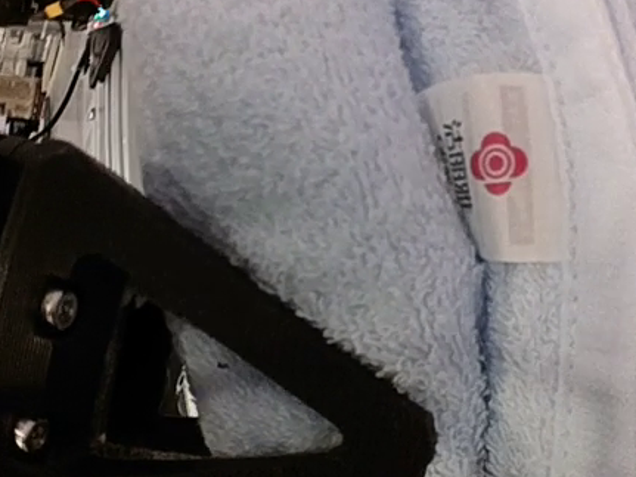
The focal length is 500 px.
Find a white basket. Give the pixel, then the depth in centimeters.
There isn't a white basket in this view.
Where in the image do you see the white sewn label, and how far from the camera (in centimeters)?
(498, 166), 7.6 cm
